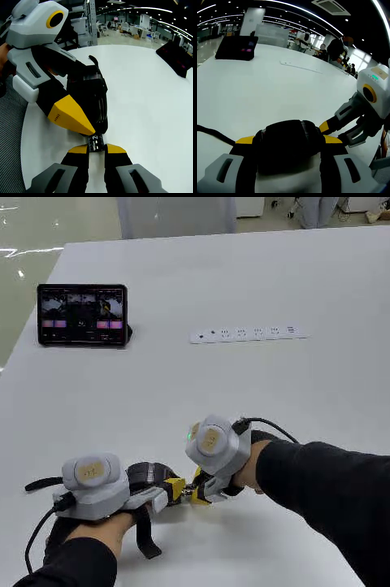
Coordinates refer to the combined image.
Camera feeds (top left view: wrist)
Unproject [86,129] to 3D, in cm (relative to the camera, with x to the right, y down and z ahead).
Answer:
(-1.0, 3.3, 8.1)

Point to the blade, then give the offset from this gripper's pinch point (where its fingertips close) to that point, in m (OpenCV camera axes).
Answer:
(94, 142), offset (-0.007, -0.007, -0.016)

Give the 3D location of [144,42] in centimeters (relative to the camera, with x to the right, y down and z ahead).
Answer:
(196.2, -228.4, 259.1)

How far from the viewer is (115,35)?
10.098ft

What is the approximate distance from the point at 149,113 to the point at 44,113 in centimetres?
17.8

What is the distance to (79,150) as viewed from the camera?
8.0 centimetres

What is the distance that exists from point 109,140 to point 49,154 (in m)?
0.115

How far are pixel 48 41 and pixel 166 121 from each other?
0.284 meters

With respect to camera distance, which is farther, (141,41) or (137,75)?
(141,41)

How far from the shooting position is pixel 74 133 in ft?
0.456

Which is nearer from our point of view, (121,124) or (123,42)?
(121,124)

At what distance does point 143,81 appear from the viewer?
0.207 metres

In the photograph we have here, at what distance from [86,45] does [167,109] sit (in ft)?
3.643

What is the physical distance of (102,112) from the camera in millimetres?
97

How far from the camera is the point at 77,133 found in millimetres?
138

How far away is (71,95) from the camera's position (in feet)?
0.284

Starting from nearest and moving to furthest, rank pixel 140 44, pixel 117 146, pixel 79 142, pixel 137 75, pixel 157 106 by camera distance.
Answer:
pixel 117 146 → pixel 79 142 → pixel 157 106 → pixel 137 75 → pixel 140 44

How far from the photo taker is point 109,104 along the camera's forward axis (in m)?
0.171
